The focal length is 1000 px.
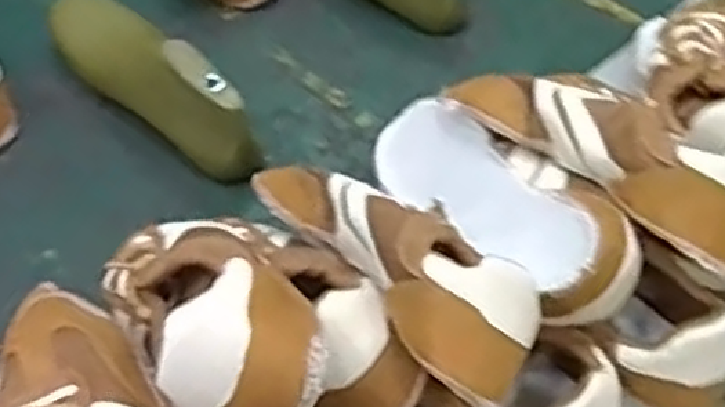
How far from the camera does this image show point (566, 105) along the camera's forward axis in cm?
62.5

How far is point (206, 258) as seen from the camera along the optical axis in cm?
52.7

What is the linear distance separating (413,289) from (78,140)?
41.6cm

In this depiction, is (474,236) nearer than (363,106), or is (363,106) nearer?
(474,236)

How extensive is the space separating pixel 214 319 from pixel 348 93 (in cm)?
43.2

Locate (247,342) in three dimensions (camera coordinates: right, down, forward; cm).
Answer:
(-5.5, 6.7, 47.6)

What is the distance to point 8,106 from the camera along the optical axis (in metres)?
0.810

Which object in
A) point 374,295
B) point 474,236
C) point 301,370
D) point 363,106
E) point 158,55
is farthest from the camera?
point 363,106

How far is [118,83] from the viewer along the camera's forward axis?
80.4 centimetres

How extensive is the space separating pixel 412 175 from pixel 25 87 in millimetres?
366

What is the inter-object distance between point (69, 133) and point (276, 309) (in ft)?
1.362

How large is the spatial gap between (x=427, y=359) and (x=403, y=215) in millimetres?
78

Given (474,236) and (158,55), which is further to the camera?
(158,55)

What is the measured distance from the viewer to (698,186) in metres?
0.573

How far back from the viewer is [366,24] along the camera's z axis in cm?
94.5

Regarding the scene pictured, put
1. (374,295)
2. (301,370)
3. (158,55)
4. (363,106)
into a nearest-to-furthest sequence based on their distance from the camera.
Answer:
(301,370)
(374,295)
(158,55)
(363,106)

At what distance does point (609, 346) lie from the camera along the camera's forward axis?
61.2 centimetres

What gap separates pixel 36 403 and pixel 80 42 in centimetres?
41.9

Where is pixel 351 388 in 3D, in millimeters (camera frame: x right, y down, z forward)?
(-6, 98, 530)

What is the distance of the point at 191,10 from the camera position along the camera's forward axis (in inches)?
36.70

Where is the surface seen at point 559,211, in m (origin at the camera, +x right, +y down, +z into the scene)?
(0.114, 0.005, 0.585)

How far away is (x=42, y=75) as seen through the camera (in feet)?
2.812

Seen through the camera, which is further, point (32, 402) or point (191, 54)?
point (191, 54)
